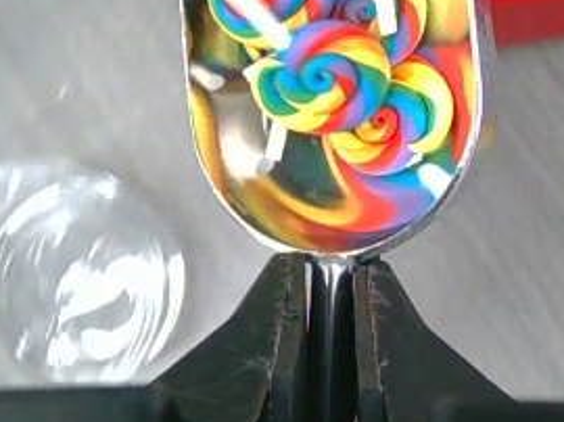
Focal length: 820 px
Checking point (420, 13) against point (72, 299), the one with less depth is point (420, 13).
Seen from the camera, point (9, 318) lies at a depth of 0.329 m.
Point (393, 126) appears at a camera distance of 0.140 m.
The depth of point (186, 209) is 0.324 m.
Out of point (377, 222) and point (527, 289), closest to the camera is point (377, 222).
As the crow flies, point (186, 209) to point (420, 13) is 0.196 m.
